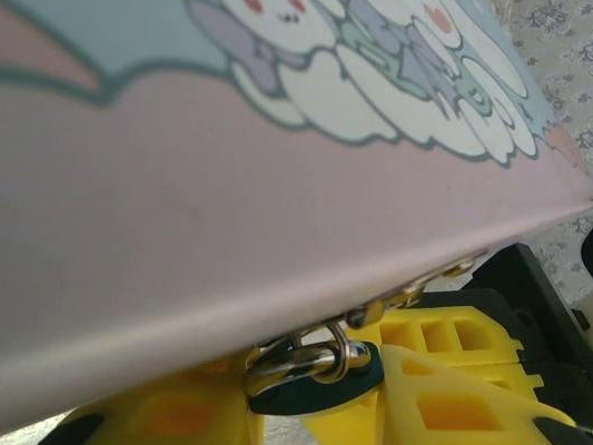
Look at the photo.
> Which one is more distant from the lens: the surface at (135, 243) or the teal padlock at (325, 394)? Reply in plain English.
The teal padlock at (325, 394) is the more distant one.
> Find the distance between the surface at (289, 383) and the camera. Reply in plain English.
3.1 inches, roughly.
> What distance separates the surface at (284, 354) from the surface at (289, 383)? Reply in plain English.
I get 0.3 inches.
> Does the gap between the lens and the surface at (554, 62) exceed 10 inches?
yes
> How far from the surface at (135, 243) is the teal padlock at (325, 394)? Reply in plain English.
Roughly 2.0 inches.
